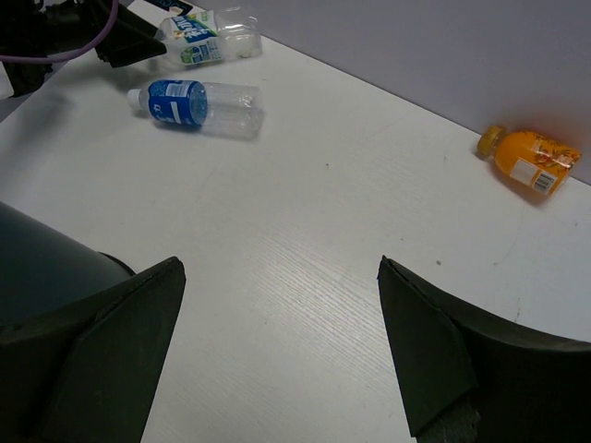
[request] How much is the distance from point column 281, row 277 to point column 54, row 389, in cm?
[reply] 40.9 centimetres.
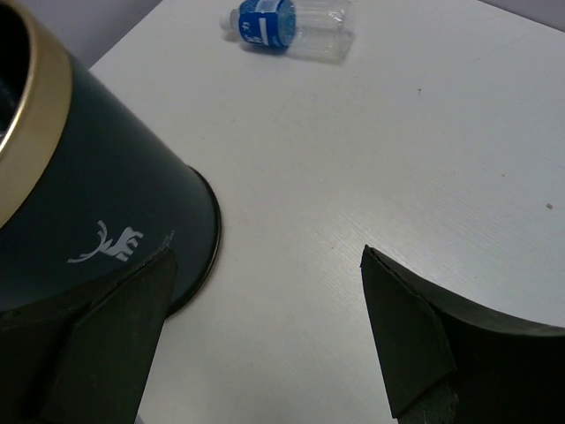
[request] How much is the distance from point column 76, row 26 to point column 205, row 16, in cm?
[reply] 23.2 centimetres.
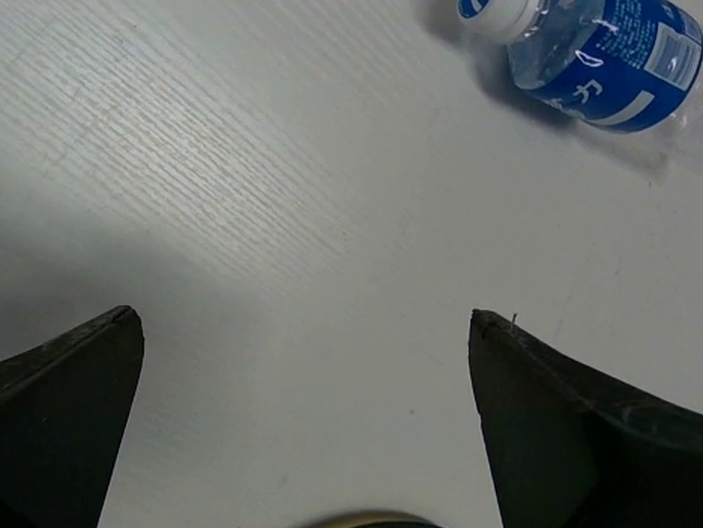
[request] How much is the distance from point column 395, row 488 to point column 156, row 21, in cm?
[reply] 24.6 centimetres.
